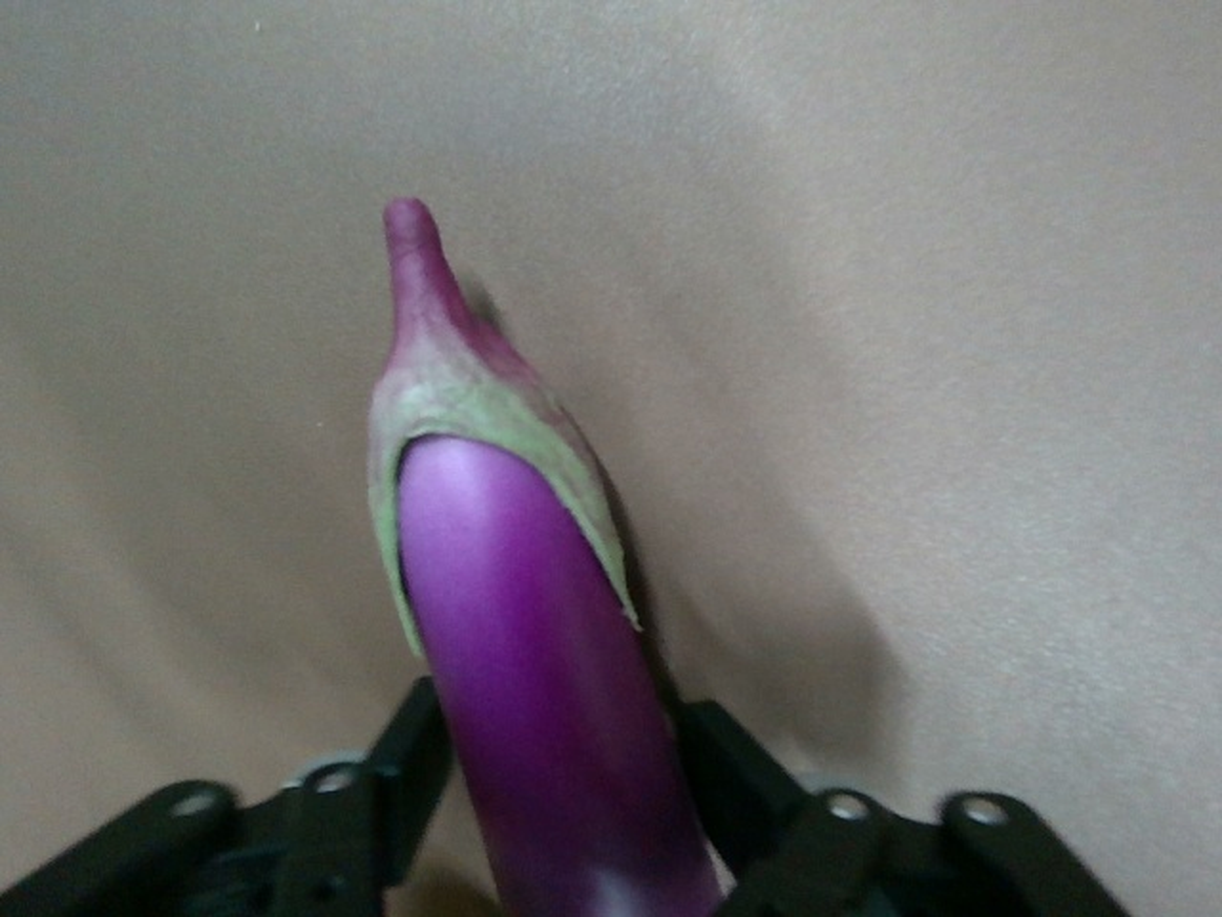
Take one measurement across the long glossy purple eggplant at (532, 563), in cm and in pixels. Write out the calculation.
Actual size ≈ 3.5 cm
Opposite edges: (400, 603), (615, 539)
Size in the image = √((615 - 400)² + (603 - 539)²) = 224 px
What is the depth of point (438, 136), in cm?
13.9
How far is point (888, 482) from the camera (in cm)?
13.1
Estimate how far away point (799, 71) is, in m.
0.126
